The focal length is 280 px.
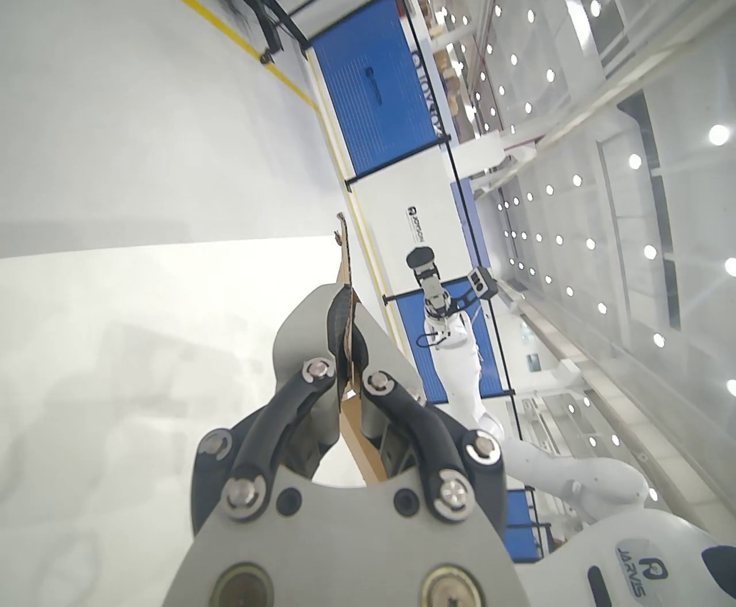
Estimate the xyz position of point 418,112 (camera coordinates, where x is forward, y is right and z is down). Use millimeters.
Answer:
(2741, 676, -1995)

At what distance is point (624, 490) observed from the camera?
46.1cm

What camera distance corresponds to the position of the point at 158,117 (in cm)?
105.4

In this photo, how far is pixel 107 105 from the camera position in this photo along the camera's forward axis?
34.00 inches

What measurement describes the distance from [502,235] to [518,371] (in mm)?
3146

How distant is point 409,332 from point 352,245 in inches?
52.02

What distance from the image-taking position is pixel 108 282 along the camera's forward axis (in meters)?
0.240

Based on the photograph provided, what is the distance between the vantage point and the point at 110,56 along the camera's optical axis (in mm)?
892

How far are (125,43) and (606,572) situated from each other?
198.9 centimetres

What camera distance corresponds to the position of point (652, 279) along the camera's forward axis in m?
3.414

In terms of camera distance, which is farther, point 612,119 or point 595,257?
point 595,257

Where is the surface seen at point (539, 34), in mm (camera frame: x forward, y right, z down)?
(3676, 2772, -4054)

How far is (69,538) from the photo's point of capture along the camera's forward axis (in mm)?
170

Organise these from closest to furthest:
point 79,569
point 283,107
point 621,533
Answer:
point 79,569 → point 621,533 → point 283,107

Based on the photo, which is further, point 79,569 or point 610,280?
point 610,280

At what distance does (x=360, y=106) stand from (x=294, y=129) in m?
1.126

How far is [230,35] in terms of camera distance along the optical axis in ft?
5.425

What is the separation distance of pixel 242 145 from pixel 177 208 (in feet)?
2.375

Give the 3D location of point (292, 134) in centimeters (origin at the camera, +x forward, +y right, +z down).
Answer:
(216.4, -47.9, -138.8)

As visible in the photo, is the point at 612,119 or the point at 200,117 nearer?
the point at 200,117

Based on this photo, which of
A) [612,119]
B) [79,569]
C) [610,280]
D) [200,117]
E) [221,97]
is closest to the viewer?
[79,569]

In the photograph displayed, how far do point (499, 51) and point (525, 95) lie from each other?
89.0cm

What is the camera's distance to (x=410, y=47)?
2.595 m
